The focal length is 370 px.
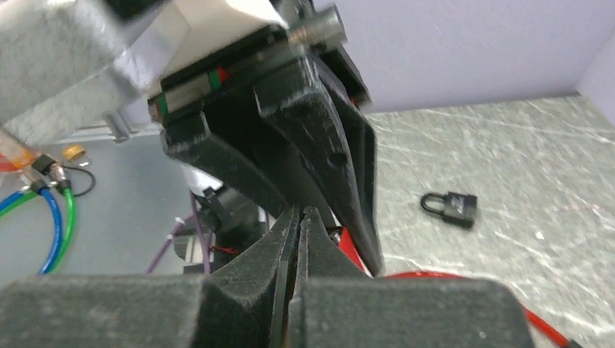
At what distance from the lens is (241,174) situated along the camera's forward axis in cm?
15.1

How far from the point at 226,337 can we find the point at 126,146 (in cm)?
79.5

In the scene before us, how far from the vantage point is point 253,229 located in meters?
0.579

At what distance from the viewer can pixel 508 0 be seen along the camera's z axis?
25.22 inches

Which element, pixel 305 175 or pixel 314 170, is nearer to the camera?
pixel 314 170

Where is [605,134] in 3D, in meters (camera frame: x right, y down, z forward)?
(0.596, -0.078, 0.707)

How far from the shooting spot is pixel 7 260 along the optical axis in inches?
23.37

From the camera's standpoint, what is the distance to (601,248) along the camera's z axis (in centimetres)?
55.5

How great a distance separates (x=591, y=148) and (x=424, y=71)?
35.1cm

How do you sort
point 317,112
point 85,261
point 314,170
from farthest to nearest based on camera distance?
point 85,261
point 314,170
point 317,112

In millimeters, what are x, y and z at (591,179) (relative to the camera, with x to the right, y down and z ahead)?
(512, 10, 638)

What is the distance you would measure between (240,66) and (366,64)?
632 millimetres

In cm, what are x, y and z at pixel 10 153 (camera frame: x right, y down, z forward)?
(-54.9, -3.8, 67.8)

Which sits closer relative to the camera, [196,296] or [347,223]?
[196,296]

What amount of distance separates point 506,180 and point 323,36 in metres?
0.637

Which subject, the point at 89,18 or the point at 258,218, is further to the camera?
the point at 258,218

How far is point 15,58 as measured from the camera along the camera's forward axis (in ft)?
0.239

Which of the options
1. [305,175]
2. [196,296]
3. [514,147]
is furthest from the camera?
[514,147]

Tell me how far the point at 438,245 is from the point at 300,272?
54.3 centimetres

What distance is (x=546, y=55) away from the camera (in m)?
0.740

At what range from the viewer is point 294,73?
11.7 cm

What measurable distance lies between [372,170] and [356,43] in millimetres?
540

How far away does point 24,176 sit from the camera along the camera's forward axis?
676mm
